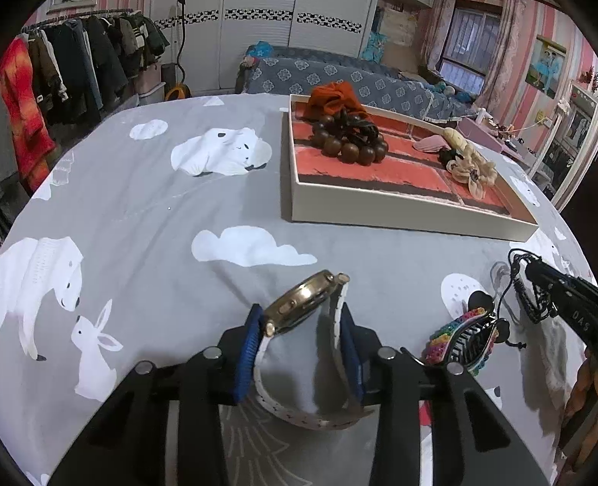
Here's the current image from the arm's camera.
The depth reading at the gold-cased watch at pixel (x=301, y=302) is 0.102 m.
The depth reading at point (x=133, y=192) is 0.175 m.
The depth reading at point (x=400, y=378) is 0.061 m.
